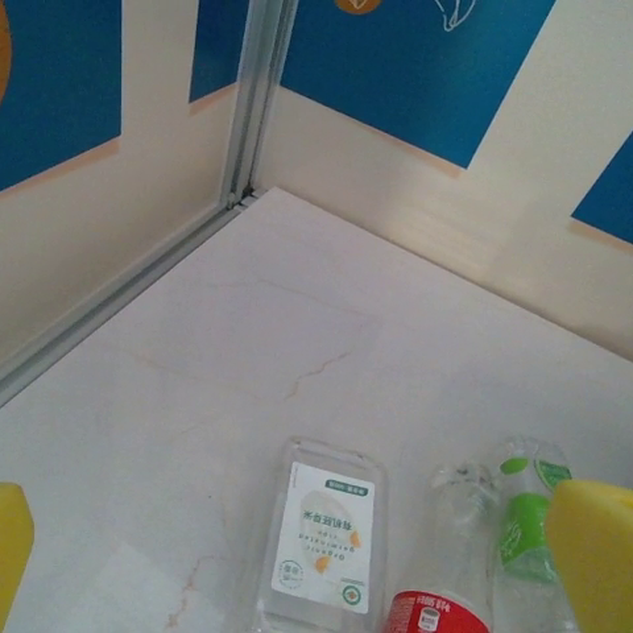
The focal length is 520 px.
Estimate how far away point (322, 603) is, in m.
0.303
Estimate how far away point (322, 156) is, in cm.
66.5
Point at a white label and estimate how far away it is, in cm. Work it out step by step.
Position in the image: (322, 563)
Endpoints: (318, 602), (340, 474)
Size in pixels = √((340 - 318)² + (602 - 474)²) = 130 px
Physical size ≈ 8.3 cm
Depth = focal length × physical size / size in pixels = 520 × 8.3 / 130 = 33.2 cm
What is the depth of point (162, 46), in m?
0.462
